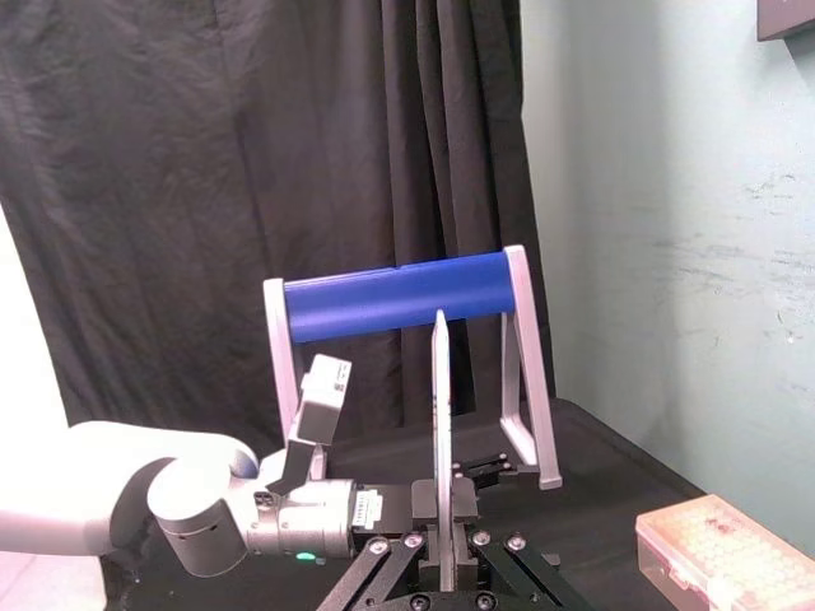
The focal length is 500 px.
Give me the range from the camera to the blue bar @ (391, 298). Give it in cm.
56.8 cm.
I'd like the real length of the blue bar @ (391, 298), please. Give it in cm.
25.6 cm.
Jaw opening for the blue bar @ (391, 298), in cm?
6.6 cm.
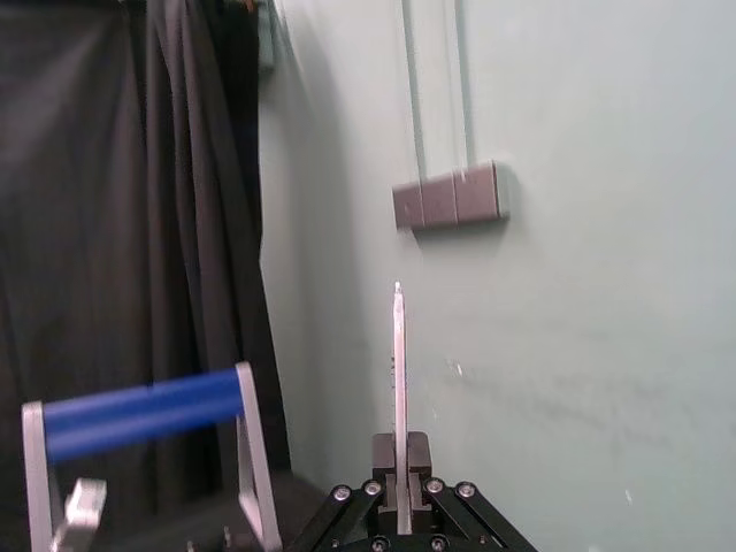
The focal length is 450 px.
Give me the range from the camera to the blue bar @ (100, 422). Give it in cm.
62.2 cm.
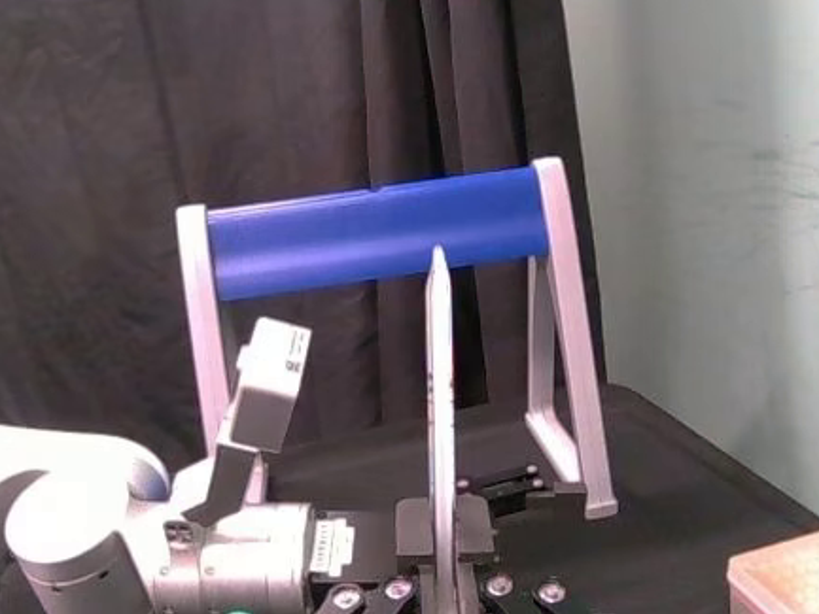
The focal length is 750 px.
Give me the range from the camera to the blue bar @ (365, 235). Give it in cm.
57.0 cm.
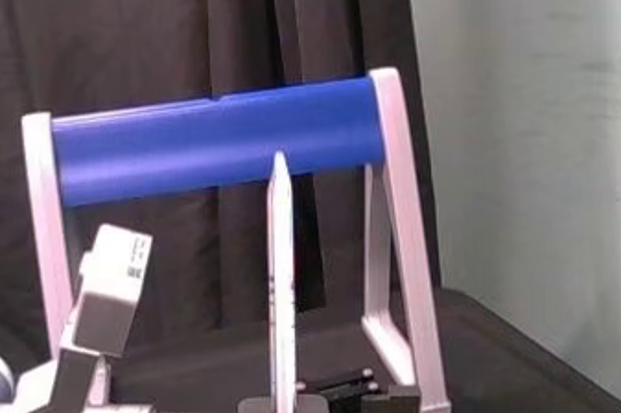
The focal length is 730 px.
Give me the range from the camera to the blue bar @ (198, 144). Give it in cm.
56.9 cm.
